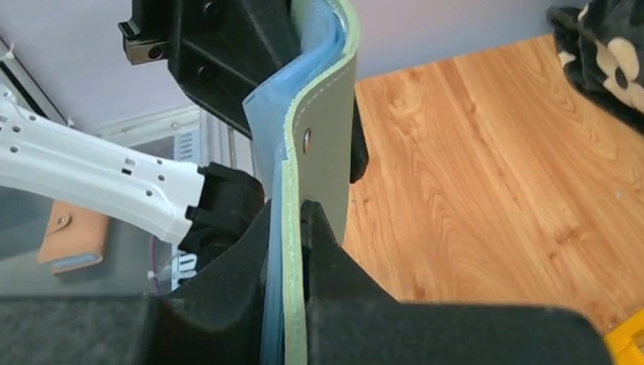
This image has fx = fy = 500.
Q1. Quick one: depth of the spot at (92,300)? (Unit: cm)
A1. About 3.4 cm

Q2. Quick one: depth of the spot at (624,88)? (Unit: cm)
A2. About 55.4 cm

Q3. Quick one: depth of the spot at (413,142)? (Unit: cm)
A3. About 64.1 cm

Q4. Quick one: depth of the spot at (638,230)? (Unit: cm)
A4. About 51.6 cm

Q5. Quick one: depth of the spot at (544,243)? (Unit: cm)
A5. About 52.6 cm

